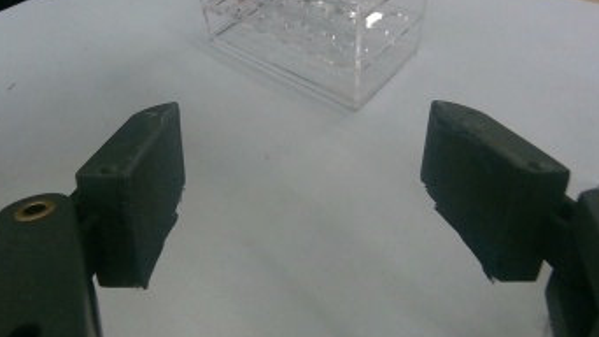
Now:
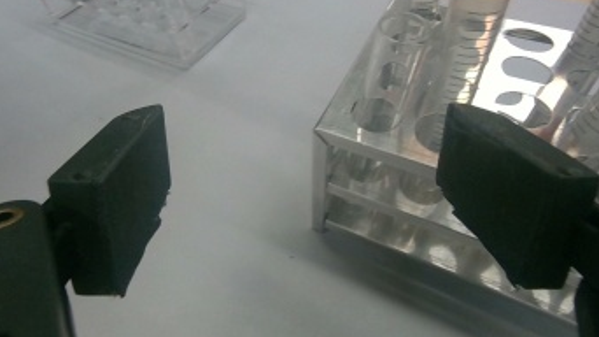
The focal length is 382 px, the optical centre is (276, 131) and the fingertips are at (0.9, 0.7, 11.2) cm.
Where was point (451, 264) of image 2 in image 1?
out of view
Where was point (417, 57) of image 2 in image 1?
out of view
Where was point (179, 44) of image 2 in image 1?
[356, 84]
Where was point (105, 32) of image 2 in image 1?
[267, 57]
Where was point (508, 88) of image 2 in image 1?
out of view
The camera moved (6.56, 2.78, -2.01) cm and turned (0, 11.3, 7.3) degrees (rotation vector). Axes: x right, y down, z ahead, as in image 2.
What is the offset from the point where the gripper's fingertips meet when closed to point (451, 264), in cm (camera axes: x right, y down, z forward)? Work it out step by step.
In image 1: out of view, so can't triangulate
Depth by eye ≈ 16.2 cm
Right of the camera = (x - centre x) * depth / focal length = (451 - 276) * 16.2 / 382 = 7.4 cm
Down from the camera = (y - centre y) * depth / focal length = (264 - 131) * 16.2 / 382 = 5.6 cm
From the fingertips = (right, down, depth) - fingertips = (7.4, 5.6, 16.2) - (0.9, 0.7, 11.2) = (6.5, 4.9, 5.0) cm
Between the fingers? no
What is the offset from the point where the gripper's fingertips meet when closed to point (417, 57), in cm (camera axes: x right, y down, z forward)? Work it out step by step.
In image 1: out of view, so can't triangulate
Depth by eye ≈ 15.8 cm
Right of the camera = (x - centre x) * depth / focal length = (417 - 276) * 15.8 / 382 = 5.8 cm
Down from the camera = (y - centre y) * depth / focal length = (57 - 131) * 15.8 / 382 = -3.1 cm
From the fingertips = (right, down, depth) - fingertips = (5.8, -3.1, 15.8) - (0.9, 0.7, 11.2) = (4.9, -3.8, 4.6) cm
Between the fingers? no
